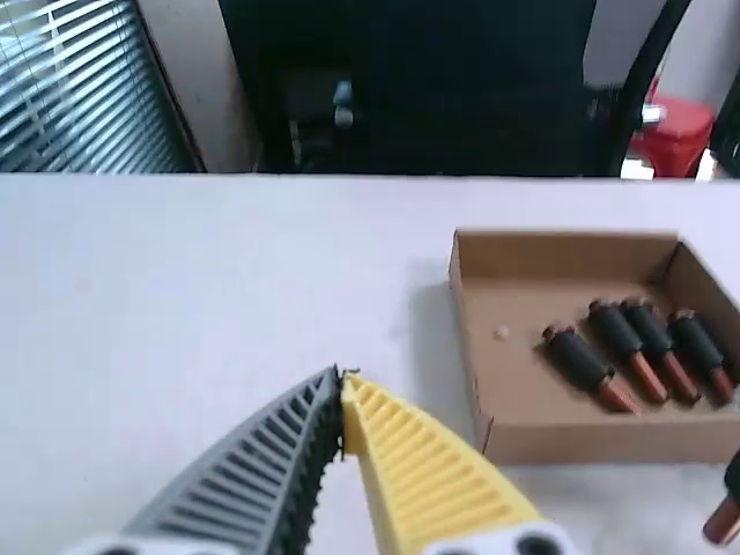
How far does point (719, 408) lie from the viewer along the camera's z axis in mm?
327

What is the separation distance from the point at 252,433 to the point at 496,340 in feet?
0.93

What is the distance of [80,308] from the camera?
0.34m

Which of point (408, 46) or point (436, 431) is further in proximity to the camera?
point (408, 46)

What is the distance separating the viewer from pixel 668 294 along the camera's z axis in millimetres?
402

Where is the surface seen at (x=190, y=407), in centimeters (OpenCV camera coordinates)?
(-10.2, 7.3, 29.6)

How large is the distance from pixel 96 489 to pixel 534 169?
0.71 metres

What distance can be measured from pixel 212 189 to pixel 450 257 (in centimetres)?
22.6

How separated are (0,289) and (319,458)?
0.34m

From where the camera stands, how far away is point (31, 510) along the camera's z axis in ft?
0.79

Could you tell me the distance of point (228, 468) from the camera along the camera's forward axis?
0.09 meters

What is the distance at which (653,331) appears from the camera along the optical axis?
34.7 centimetres

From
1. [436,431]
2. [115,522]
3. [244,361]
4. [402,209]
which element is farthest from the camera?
[402,209]

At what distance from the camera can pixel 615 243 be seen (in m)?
0.39

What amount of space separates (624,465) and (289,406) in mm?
262

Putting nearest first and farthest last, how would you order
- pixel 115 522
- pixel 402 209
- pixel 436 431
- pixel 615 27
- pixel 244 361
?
pixel 436 431
pixel 115 522
pixel 244 361
pixel 402 209
pixel 615 27

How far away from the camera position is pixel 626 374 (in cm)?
34.5

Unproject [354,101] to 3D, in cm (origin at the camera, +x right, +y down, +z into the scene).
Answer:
(-2.3, -25.9, 76.1)

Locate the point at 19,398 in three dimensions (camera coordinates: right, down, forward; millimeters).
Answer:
(-191, 65, 285)

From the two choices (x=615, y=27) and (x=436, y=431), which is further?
(x=615, y=27)

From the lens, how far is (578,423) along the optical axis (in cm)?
26.6

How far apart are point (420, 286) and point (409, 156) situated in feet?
1.36
